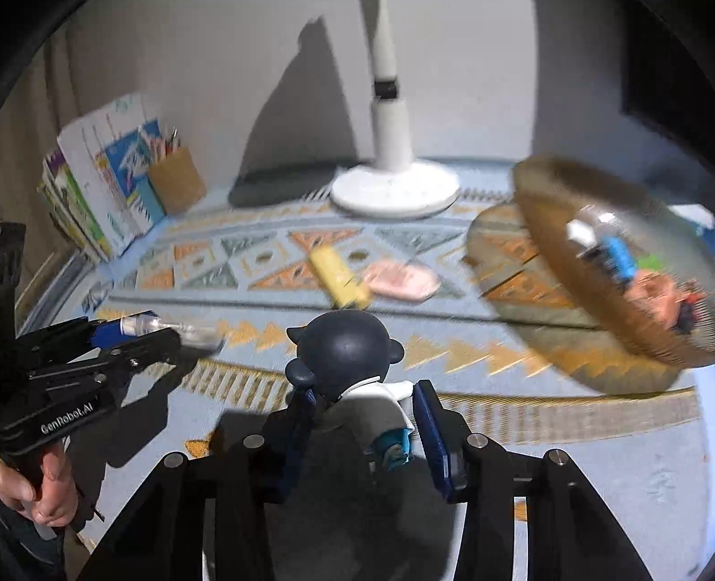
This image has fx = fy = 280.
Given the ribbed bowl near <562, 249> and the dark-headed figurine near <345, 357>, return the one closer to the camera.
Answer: the dark-headed figurine
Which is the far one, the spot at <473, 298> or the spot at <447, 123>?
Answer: the spot at <447, 123>
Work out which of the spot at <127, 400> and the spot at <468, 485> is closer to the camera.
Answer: the spot at <468, 485>
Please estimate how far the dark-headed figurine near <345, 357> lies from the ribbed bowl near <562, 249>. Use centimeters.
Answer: 13.1 cm
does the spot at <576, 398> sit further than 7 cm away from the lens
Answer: yes
